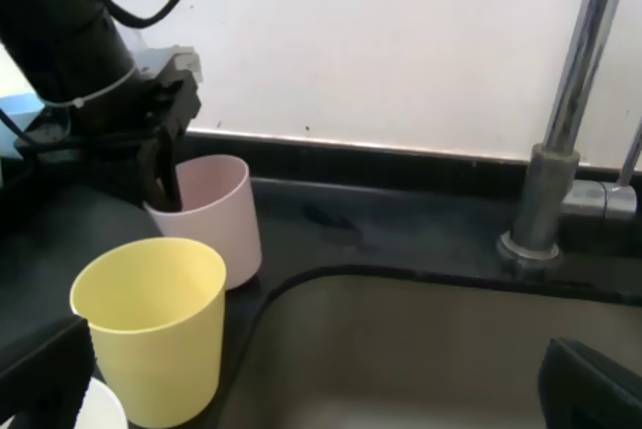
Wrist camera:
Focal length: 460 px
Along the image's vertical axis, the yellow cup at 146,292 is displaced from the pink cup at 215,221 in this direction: down.
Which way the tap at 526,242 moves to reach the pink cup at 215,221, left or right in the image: left.
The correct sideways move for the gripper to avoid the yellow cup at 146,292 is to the right.
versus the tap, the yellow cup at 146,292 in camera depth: closer
